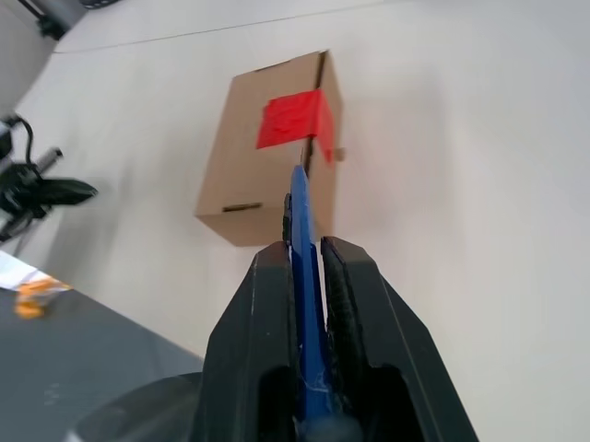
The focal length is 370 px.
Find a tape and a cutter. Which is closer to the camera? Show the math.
Tape: pixel (295, 117), depth ≈ 26.5 cm
Cutter: pixel (302, 221), depth ≈ 9.4 cm
Compare the depths: 9.4 < 26.5
Answer: cutter
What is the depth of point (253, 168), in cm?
26.2
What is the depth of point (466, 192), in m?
0.250
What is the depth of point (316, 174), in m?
0.249
